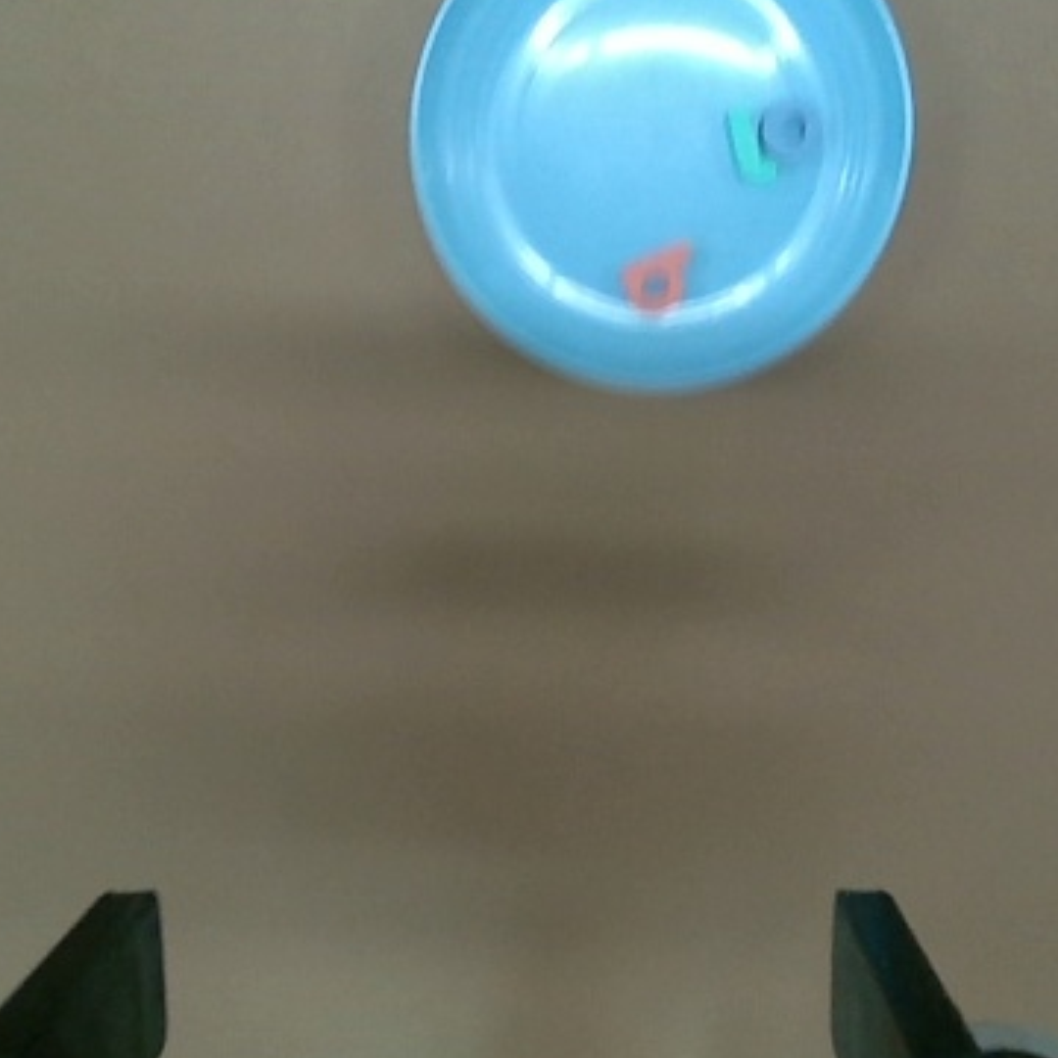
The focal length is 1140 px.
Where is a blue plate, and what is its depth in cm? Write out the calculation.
Location: (659, 127)
Endpoints: (412, 127), (912, 127)
Apparent span = 912 - 412 = 500 px
Actual span ≈ 19.6 cm
Depth = focal length · actual span / apparent span = 1140 · 19.6 / 500 = 44.7 cm
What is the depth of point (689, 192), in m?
0.472
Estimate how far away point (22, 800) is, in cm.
57.9
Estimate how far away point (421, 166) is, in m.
0.453
